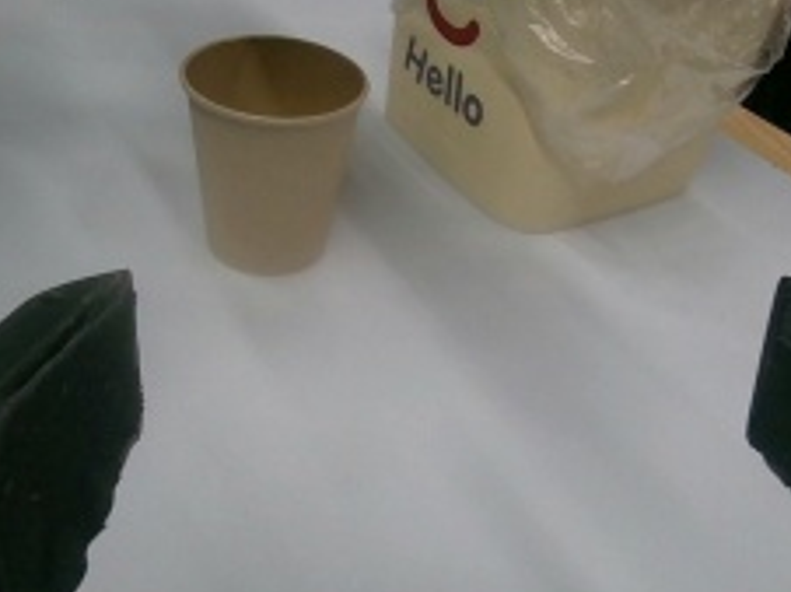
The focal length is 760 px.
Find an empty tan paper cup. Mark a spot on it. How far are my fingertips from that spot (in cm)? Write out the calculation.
Where the fingertips would meet: at (429, 324), depth ~ 11.2 cm
Empty tan paper cup: at (274, 152), depth ~ 28.4 cm
Forward = object depth - fingertip depth = 28.4 - 11.2 = 17.2 cm
Right of the fingertips ~ -4.4 cm
Down from the fingertips ~ -5.4 cm
Distance = sqrt(forward**2 + right**2 + down**2) = sqrt(17.2**2 + (-4.4)**2 + (-5.4)**2) = 18.6 cm
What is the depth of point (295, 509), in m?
0.245
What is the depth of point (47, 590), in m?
0.073
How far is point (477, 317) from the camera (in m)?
0.326
